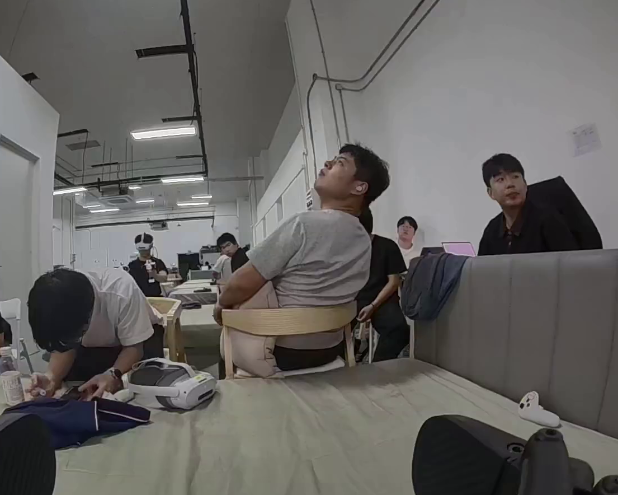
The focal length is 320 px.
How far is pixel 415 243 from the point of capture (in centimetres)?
339.1

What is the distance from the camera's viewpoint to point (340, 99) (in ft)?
13.762

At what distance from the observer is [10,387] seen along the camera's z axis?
0.575 m

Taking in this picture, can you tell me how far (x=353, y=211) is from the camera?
1183 mm

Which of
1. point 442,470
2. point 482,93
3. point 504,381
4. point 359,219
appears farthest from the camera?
point 482,93

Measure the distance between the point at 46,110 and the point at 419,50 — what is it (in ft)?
14.452

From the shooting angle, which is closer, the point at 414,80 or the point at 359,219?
the point at 359,219

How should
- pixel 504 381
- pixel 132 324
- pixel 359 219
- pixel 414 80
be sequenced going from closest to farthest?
pixel 504 381 → pixel 132 324 → pixel 359 219 → pixel 414 80

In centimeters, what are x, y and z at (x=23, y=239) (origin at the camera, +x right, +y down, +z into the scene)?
(-306.7, -14.1, 248.5)

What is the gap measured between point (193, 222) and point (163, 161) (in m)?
1.792

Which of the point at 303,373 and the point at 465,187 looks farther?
the point at 465,187

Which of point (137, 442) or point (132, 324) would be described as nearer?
point (137, 442)

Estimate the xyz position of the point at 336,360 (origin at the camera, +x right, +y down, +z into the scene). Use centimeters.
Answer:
(12.6, 45.3, 124.2)

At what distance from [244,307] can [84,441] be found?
69.6 centimetres

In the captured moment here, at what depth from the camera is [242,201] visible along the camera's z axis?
7.340 metres

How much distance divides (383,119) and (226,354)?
3.561m

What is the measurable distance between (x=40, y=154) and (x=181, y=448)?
3.963 meters

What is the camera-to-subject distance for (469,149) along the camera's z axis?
248.3 centimetres

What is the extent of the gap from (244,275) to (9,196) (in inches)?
122.87

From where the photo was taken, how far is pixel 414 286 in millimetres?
1119

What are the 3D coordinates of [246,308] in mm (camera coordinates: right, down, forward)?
(-216, 216, 1091)

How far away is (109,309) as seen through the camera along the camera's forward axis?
923 millimetres

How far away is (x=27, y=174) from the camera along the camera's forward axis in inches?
100.86
